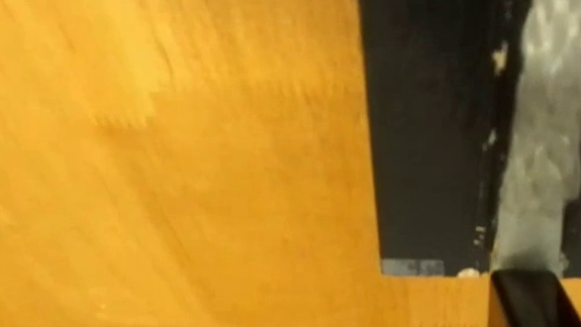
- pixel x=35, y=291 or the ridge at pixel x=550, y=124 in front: the ridge at pixel x=550, y=124
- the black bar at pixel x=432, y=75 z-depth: 132 mm
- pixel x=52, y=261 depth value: 327 mm
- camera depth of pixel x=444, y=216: 160 mm
